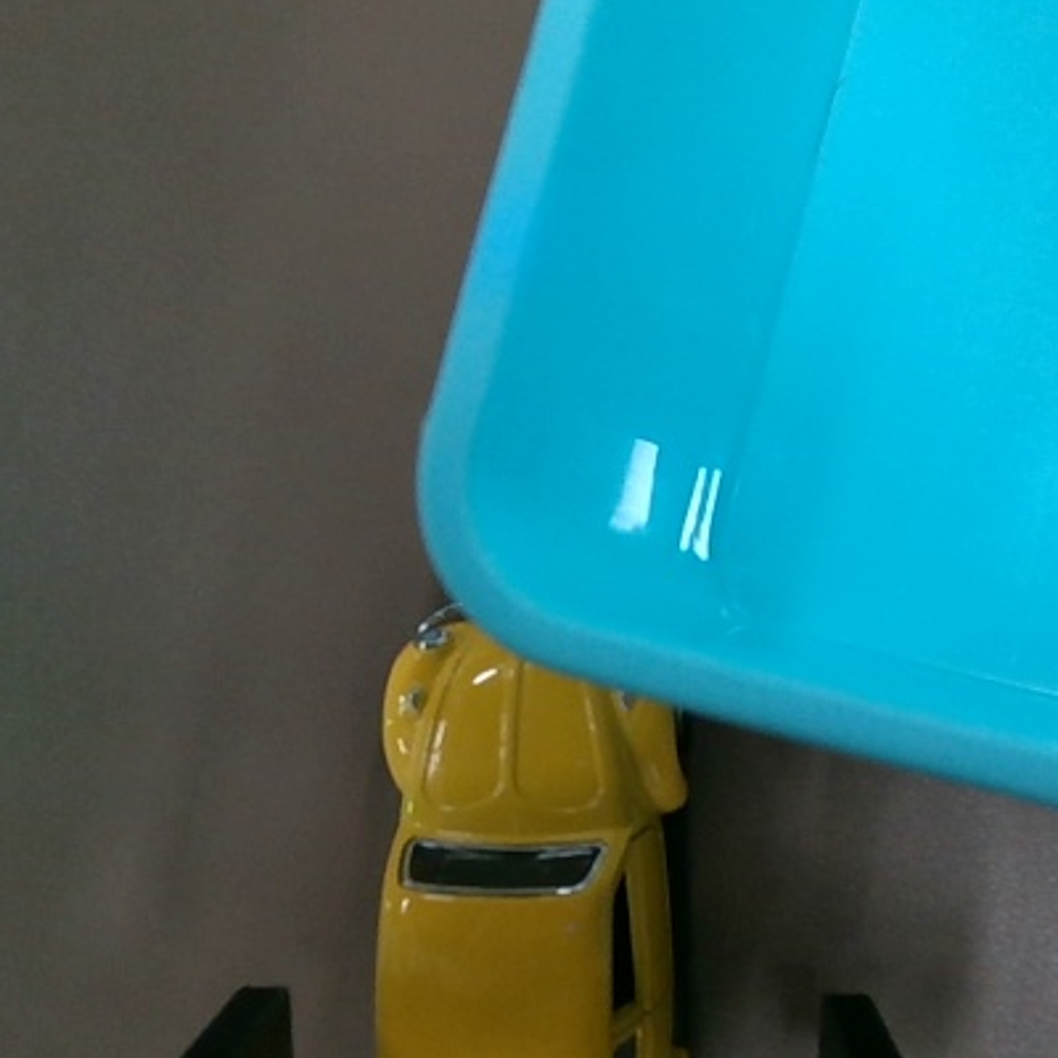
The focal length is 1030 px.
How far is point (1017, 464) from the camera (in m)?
0.163
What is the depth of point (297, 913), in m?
0.189
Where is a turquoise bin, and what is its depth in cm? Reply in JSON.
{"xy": [1038, 363], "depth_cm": 16.3}
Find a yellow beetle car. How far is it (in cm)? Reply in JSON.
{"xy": [535, 961], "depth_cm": 14.5}
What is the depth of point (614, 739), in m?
0.154
